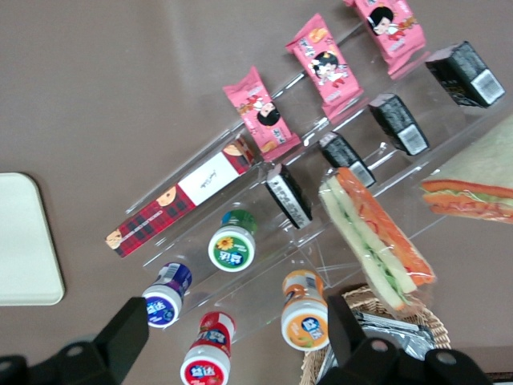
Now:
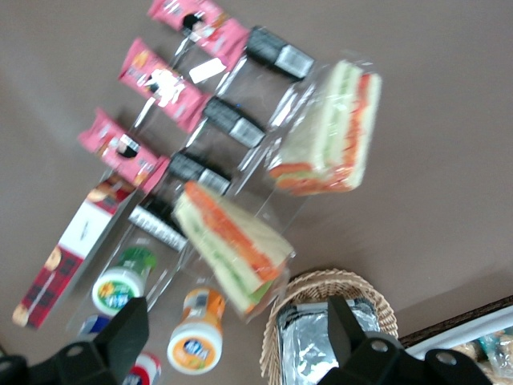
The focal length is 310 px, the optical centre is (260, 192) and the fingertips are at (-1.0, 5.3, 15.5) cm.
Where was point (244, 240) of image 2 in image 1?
[401, 241]
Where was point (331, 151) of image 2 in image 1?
out of view
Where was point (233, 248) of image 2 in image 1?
[387, 245]
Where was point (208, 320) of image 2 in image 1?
[323, 303]
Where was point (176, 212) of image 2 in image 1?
[321, 191]
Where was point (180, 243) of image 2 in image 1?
[305, 221]
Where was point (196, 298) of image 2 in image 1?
[305, 279]
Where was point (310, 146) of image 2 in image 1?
out of view
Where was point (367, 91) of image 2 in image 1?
out of view
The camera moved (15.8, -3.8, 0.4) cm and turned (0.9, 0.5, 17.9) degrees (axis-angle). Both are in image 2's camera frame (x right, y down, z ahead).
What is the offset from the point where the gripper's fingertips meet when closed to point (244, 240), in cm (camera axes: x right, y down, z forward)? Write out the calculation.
Same point in image 1: (401, 241)
Lens distortion: small
With the camera's turn undone = (401, 241) rotated by (-0.9, -0.5, -17.9) degrees = (407, 200)
Shift in x = 407 - 244 = 163 px
Pixels from centre = 407 - 260 = 147 px
Depth = (focal length * move right - pixels from centre * move ahead) / shift = (310 * 15.8 - 147 * 0.4) / 163 = (4898 - 58.8) / 163 = 4839.2 / 163 = 29.7 cm
Right of the camera = (x - centre x) * depth / focal length = (244 - 260) * 29.7 / 310 = -1.5 cm
Down from the camera = (y - centre y) * depth / focal length = (240 - 192) * 29.7 / 310 = 4.6 cm
Offset = (right, down, depth) - fingertips = (-1.5, 4.6, 29.7) - (-1.0, 5.3, 15.5) = (-0.5, -0.7, 14.2) cm
Between the fingers? no
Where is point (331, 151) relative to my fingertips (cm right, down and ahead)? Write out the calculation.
Same point in image 1: out of view, so can't triangulate
Estimated depth ≈ 25.3 cm
Right of the camera = (x - centre x) * depth / focal length = (331 - 260) * 25.3 / 310 = 5.8 cm
Down from the camera = (y - centre y) * depth / focal length = (151 - 192) * 25.3 / 310 = -3.3 cm
Offset = (right, down, depth) - fingertips = (5.8, -3.3, 25.3) - (-1.0, 5.3, 15.5) = (6.8, -8.6, 9.8) cm
Between the fingers? no
